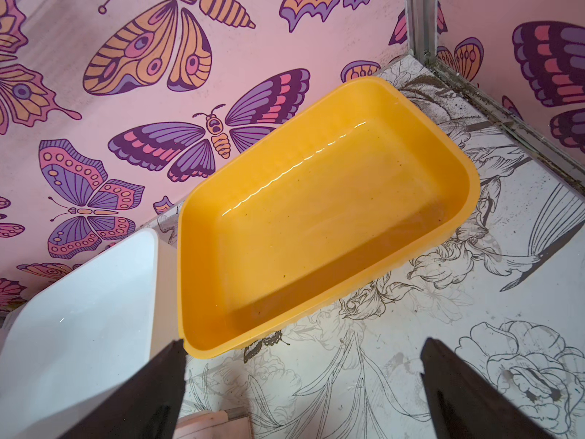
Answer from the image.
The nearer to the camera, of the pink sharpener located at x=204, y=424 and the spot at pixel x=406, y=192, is the pink sharpener located at x=204, y=424.
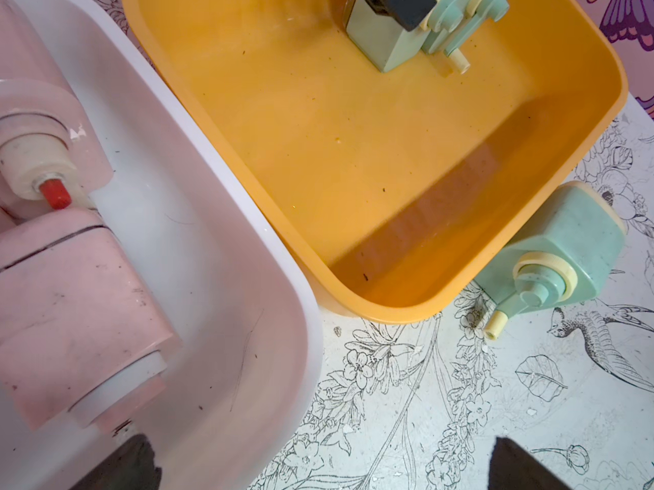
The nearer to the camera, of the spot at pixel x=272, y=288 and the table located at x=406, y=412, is the spot at pixel x=272, y=288.
